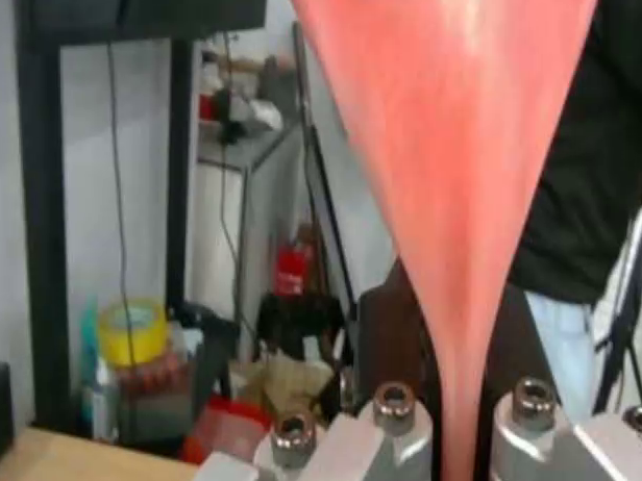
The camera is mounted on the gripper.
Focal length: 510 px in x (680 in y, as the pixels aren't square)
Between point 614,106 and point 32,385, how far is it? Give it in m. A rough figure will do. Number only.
1.09

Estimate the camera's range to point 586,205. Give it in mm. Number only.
867

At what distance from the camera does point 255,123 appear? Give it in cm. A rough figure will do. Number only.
212

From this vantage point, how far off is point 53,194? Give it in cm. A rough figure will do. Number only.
83

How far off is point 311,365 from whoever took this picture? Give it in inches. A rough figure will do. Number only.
86

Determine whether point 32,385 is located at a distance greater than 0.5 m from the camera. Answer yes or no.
yes

